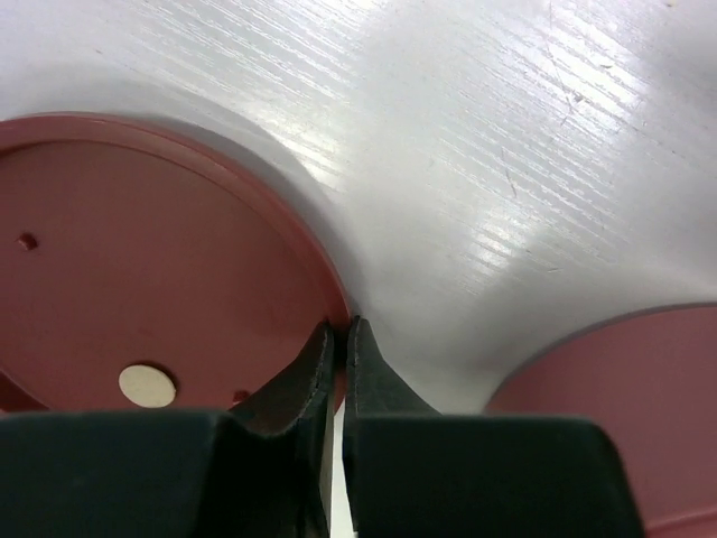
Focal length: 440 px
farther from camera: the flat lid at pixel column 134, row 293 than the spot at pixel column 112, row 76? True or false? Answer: true
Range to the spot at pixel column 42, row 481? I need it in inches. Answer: 1.2 inches
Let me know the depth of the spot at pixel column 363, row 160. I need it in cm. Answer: 12.4 centimeters
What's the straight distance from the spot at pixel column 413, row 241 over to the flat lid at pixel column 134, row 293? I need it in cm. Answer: 9.3 centimeters
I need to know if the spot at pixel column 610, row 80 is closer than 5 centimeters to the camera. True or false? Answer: false
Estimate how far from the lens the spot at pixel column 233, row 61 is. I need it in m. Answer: 0.115 meters
